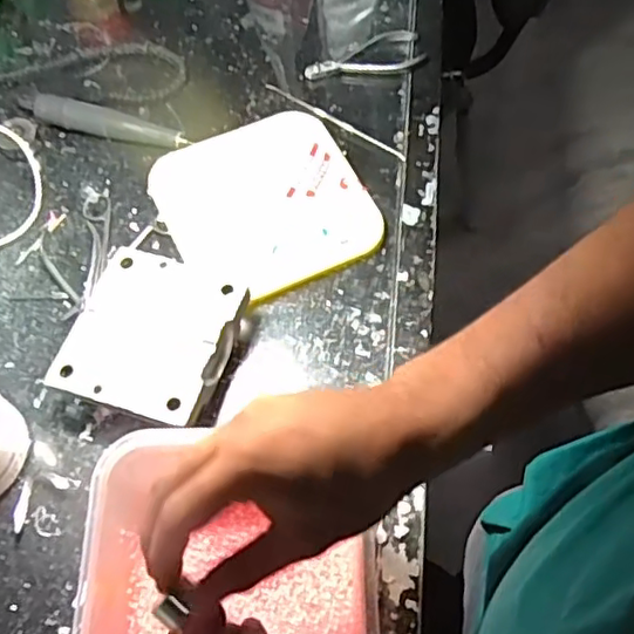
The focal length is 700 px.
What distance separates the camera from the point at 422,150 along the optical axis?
2.236ft

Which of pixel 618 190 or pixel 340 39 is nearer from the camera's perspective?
pixel 340 39

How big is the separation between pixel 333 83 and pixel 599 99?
1.32 meters

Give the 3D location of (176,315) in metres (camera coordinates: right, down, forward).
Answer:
(-0.109, -0.001, 0.543)

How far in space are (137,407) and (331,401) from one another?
225 mm

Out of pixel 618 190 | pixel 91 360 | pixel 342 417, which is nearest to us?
pixel 342 417

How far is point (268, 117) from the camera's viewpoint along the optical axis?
685 millimetres

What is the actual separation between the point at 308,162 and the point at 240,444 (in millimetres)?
414

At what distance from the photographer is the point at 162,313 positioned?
1.788ft

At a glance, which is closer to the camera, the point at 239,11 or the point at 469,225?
the point at 239,11

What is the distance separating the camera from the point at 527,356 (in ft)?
1.07

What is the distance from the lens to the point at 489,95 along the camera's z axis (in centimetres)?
171.7

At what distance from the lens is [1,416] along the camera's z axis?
21.88 inches

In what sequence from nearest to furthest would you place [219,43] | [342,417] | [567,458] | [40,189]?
[342,417], [567,458], [40,189], [219,43]

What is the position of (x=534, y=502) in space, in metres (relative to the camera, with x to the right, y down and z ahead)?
(0.133, 0.113, 0.419)

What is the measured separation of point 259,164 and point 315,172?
2.14 inches

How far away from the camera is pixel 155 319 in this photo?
0.54 metres

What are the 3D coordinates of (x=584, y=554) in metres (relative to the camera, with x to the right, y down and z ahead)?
(0.104, 0.092, 0.267)

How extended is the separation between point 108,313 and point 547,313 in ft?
1.16

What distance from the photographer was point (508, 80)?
1.72 m

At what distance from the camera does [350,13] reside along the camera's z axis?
0.97 metres

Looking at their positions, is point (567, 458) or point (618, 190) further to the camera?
point (618, 190)

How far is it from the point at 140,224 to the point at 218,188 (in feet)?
0.26
